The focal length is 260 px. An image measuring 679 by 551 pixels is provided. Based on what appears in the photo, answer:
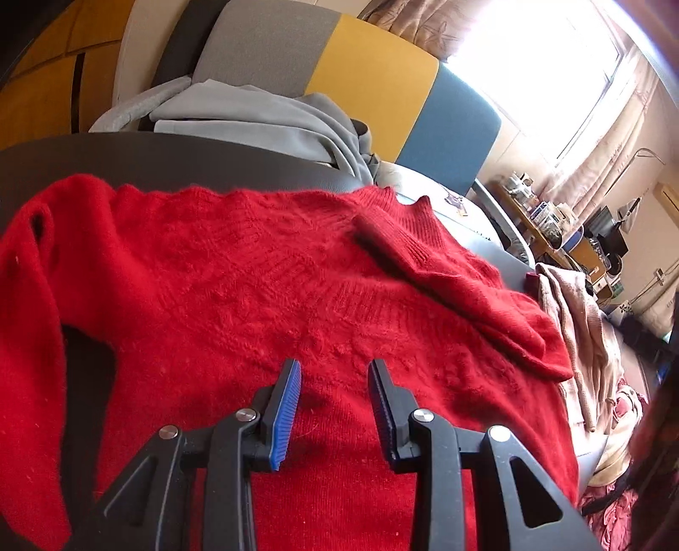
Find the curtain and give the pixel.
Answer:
[428, 26]

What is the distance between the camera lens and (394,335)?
0.18m

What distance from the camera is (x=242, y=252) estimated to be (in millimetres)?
174

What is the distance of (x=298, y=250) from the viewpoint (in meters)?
0.19

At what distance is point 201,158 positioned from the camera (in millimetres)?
247

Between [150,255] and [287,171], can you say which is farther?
[287,171]

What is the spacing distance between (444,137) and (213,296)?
3.190 feet

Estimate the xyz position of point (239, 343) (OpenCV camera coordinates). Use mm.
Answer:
(-51, 26, 135)

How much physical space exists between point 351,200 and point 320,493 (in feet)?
0.83

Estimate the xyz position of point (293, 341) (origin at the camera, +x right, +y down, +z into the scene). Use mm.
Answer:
(-24, 27, 150)

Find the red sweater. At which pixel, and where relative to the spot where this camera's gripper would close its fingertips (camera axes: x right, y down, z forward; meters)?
[262,271], offset (-0.047, -0.051, 0.040)

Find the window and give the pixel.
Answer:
[547,63]

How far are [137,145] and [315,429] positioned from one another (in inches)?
14.51

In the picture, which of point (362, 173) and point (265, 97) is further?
point (362, 173)

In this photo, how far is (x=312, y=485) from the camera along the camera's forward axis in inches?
4.25

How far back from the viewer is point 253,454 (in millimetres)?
62

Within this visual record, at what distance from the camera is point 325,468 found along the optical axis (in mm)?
116

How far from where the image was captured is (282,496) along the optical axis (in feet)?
0.33

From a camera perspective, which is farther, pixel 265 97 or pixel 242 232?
pixel 265 97

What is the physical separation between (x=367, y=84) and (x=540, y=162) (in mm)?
1241
